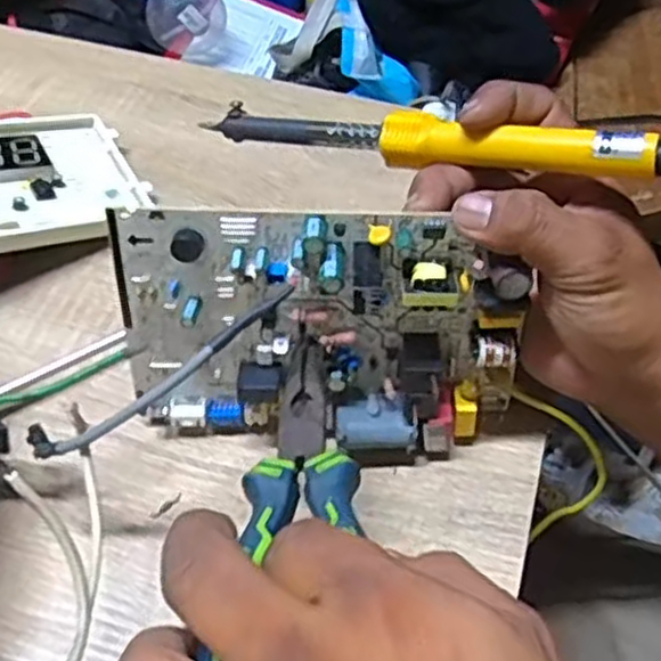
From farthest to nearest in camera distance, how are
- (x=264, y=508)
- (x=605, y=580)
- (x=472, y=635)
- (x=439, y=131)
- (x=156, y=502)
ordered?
1. (x=605, y=580)
2. (x=156, y=502)
3. (x=439, y=131)
4. (x=264, y=508)
5. (x=472, y=635)

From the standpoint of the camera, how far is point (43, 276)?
466 mm

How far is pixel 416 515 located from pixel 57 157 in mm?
289

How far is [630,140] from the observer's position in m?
0.30

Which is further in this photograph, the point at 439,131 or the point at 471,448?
the point at 471,448

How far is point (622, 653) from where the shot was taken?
47.2 cm

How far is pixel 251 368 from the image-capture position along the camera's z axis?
0.38 m

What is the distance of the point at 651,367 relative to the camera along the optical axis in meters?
0.33

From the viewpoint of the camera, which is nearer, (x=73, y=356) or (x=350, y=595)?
(x=350, y=595)

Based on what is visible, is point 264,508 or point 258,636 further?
point 264,508

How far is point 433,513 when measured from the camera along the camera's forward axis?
37.6cm

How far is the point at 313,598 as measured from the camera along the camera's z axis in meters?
0.24

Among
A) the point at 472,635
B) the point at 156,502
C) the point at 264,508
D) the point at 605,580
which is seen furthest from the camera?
the point at 605,580

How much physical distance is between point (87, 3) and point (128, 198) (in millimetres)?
708

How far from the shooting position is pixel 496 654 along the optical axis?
0.723ft

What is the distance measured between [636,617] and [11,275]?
39.8cm

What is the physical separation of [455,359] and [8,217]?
24.6 centimetres

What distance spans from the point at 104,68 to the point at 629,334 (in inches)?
16.54

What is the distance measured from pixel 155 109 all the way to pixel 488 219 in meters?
0.31

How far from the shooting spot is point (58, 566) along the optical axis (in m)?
0.37

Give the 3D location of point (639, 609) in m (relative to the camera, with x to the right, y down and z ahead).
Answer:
(0.181, 0.160, 0.483)

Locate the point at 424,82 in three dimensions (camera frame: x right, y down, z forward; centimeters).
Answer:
(11.4, -30.1, 95.6)

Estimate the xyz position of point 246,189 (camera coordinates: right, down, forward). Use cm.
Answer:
(-5.0, -8.7, 50.0)
